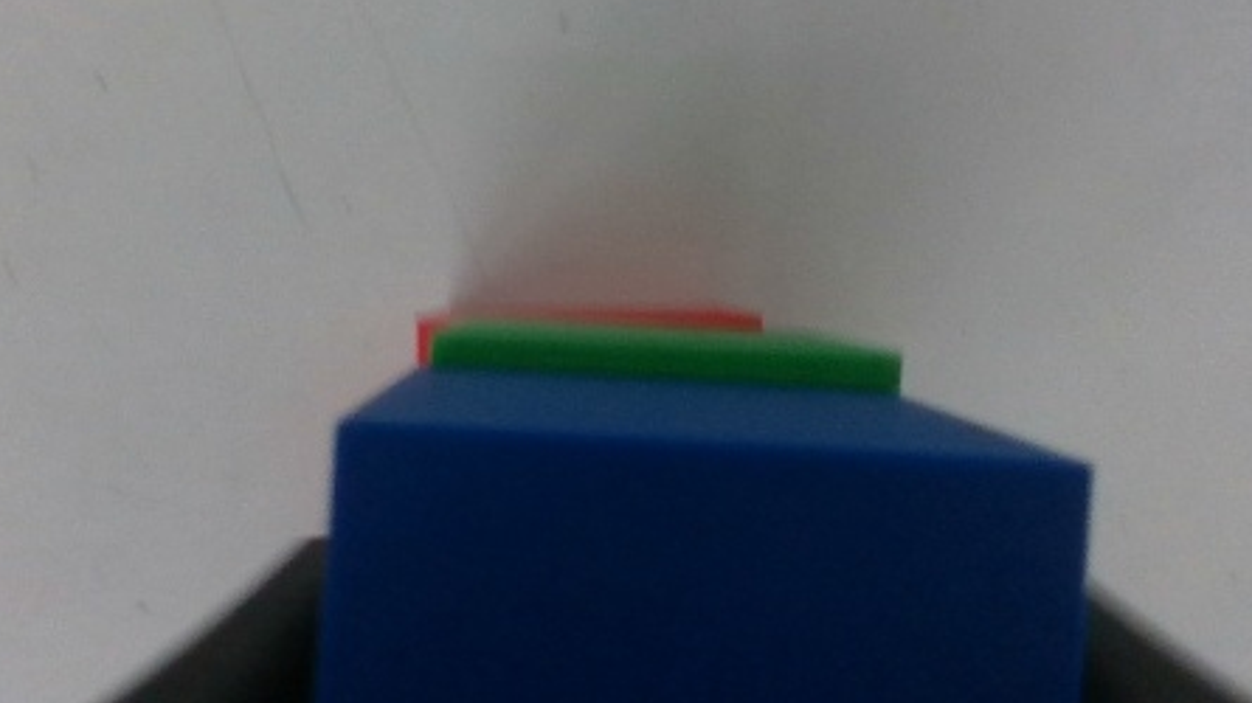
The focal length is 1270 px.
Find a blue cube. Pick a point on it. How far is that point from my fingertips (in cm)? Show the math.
Where the fingertips would meet: at (657, 645), depth ≈ 11.9 cm
Blue cube: at (701, 591), depth ≈ 9.9 cm
Ahead = object depth - fingertip depth = 9.9 - 11.9 = -2.0 cm
Right of the fingertips ≈ 0.2 cm
Down from the fingertips ≈ -0.9 cm
Total distance = √(ahead² + right² + down²) = √((-2.0)² + 0.2² + (-0.9)²) = 2.2 cm
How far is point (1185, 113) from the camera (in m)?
0.24
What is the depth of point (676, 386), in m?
0.18
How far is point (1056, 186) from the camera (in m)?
0.24
